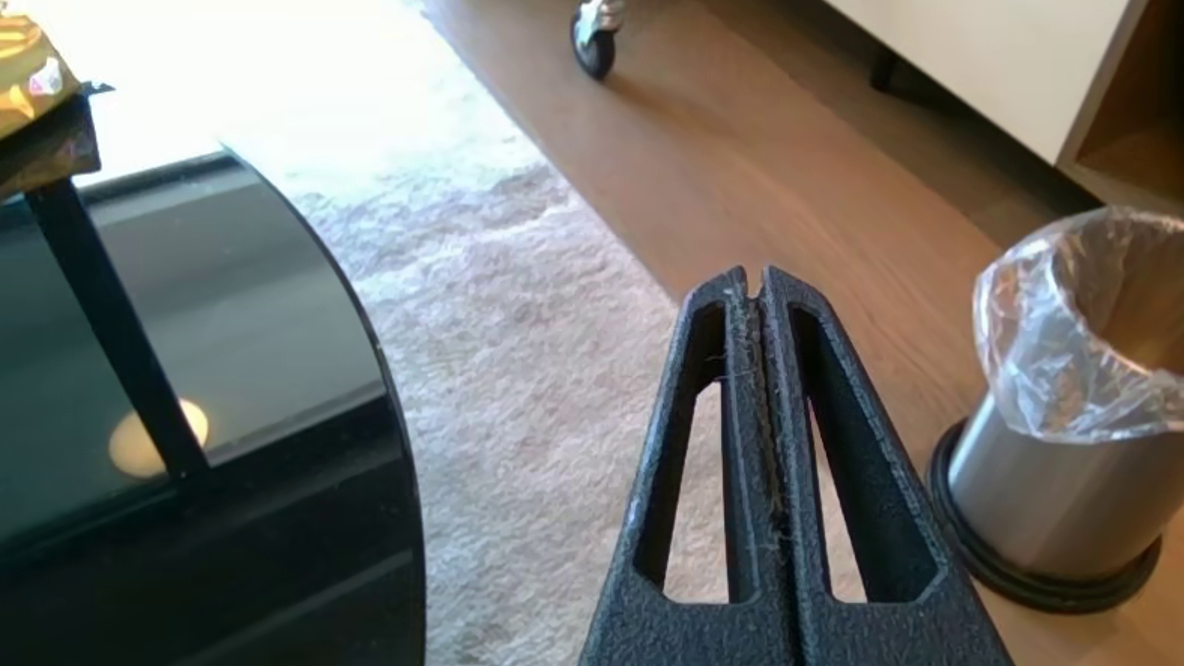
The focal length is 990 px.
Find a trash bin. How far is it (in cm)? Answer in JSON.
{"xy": [1145, 326], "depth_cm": 83.6}
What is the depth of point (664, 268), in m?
1.168
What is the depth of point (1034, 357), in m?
0.728
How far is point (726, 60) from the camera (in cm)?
148.8
